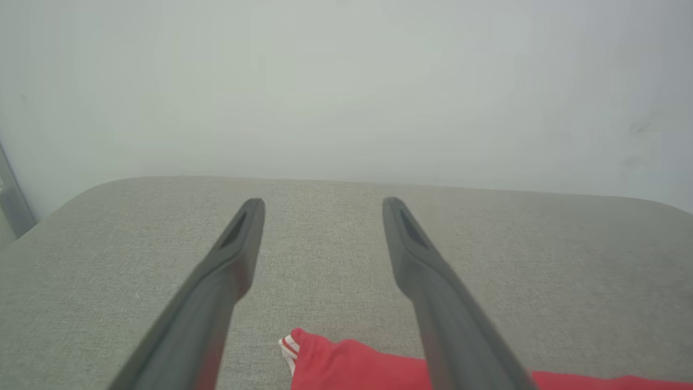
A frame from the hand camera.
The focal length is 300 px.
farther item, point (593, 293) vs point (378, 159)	point (378, 159)
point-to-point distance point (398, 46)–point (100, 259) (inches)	22.7
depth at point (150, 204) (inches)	16.6
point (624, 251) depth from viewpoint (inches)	16.0
